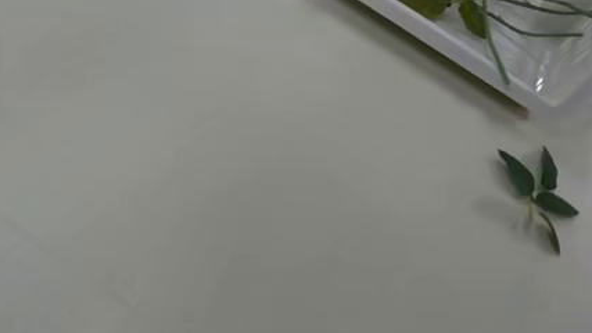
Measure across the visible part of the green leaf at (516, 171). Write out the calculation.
Actual size ≈ 5.3 cm
Opposite edges: (506, 153), (531, 195)
Apparent size = √((531 - 506)² + (195 - 153)²) = 49 px
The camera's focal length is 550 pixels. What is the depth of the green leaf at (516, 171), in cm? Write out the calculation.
Distance = focal length · actual size / apparent size = 550 · 5.3 / 49 = 59.5 cm
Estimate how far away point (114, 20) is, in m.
0.515
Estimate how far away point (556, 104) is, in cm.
62.1
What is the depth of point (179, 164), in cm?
44.6
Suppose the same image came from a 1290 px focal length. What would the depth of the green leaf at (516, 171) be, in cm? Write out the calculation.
Distance = focal length · actual size / apparent size = 1290 · 5.3 / 49 = 139.5 cm
